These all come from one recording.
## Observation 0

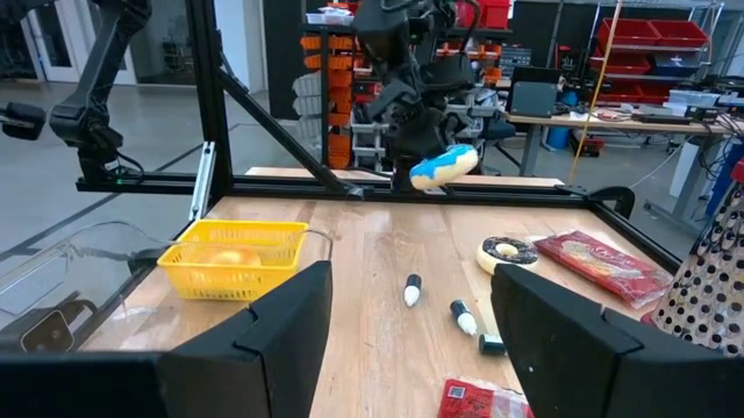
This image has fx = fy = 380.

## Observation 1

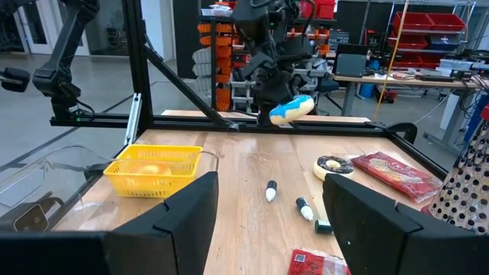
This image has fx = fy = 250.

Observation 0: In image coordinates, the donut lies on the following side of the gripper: right.
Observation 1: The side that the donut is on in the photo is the right.
